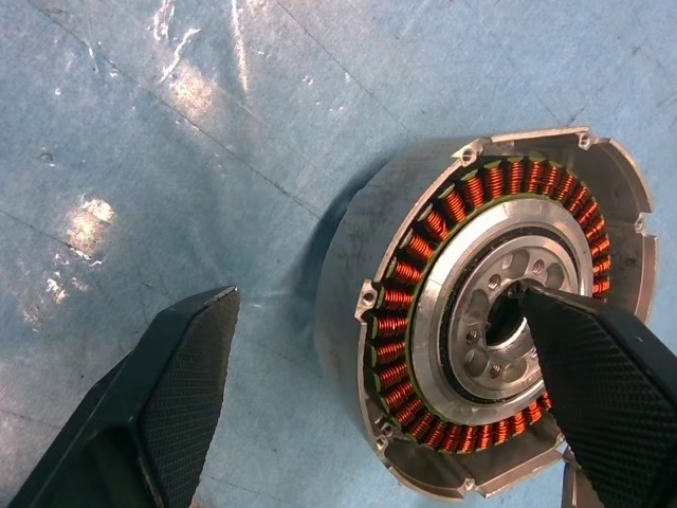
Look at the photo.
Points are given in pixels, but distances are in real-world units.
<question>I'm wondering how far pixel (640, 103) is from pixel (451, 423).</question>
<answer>15.5 centimeters</answer>
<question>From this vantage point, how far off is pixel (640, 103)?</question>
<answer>17.1 centimeters</answer>
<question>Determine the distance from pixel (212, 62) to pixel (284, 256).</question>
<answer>5.2 centimeters</answer>
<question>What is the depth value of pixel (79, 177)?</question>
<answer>9.2 centimeters</answer>
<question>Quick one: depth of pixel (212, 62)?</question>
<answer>9.8 centimeters</answer>
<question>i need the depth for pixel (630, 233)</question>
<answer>13.7 centimeters</answer>
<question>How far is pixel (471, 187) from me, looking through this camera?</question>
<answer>10.3 centimeters</answer>
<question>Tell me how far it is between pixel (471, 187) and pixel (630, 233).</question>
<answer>7.4 centimeters</answer>
